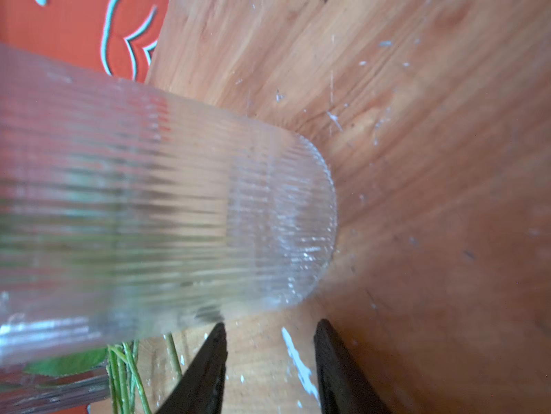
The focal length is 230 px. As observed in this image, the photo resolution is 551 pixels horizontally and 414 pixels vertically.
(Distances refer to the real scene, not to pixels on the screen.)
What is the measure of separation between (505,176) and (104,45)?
19.58 inches

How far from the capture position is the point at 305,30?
12.1cm

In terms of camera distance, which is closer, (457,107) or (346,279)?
(457,107)

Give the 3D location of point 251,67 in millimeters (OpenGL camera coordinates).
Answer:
(-17, 91, -158)

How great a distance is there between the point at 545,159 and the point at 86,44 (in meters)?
0.513

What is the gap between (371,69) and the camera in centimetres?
9.2

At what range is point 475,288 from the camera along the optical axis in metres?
0.065

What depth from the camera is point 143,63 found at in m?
0.390

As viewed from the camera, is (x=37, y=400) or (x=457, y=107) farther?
(x=37, y=400)

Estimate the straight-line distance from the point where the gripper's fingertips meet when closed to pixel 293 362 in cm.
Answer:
2.8

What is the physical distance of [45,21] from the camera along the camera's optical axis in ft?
1.026

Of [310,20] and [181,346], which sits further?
[181,346]

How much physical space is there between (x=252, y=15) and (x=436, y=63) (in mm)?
140

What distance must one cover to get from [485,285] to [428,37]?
0.248 feet

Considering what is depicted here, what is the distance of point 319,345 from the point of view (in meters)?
0.092

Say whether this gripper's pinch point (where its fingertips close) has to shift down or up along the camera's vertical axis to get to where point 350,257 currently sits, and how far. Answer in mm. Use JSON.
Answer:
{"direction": "up", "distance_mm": 29}

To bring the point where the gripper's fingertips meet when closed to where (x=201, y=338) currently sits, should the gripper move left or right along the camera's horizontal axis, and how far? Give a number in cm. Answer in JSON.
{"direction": "left", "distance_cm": 5.5}

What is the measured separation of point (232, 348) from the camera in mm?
149

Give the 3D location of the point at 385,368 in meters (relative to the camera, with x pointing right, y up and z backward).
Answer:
(0.038, -0.052, -0.081)

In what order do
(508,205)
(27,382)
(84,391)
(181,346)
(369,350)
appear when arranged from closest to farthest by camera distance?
(508,205) → (369,350) → (181,346) → (27,382) → (84,391)

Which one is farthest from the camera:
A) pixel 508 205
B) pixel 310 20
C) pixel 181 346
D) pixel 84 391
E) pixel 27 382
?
pixel 84 391

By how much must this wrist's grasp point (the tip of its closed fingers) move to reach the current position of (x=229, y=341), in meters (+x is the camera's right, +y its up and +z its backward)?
(-0.028, -0.034, -0.057)

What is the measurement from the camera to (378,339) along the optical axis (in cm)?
8.4

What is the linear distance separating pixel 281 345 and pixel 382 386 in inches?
2.00

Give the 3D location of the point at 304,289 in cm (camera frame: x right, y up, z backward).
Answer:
(1.2, -3.3, -10.1)

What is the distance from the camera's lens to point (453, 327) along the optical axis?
69 millimetres

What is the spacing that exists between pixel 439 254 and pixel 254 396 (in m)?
0.120
